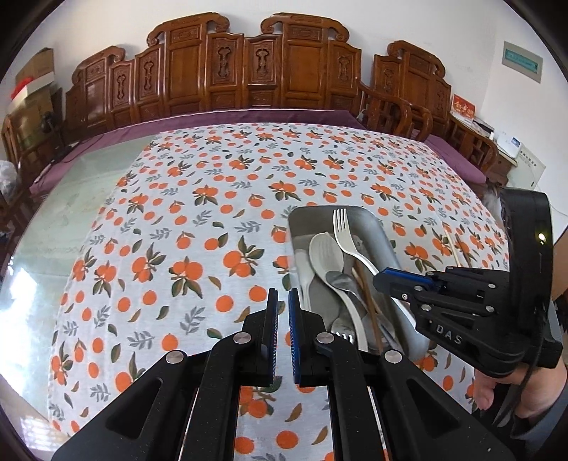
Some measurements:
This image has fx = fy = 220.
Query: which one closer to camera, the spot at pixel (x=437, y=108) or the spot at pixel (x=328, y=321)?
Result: spot at pixel (x=328, y=321)
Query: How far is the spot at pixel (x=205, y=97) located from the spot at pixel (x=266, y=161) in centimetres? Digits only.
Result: 96.8
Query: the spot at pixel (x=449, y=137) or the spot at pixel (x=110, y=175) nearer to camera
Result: spot at pixel (x=110, y=175)
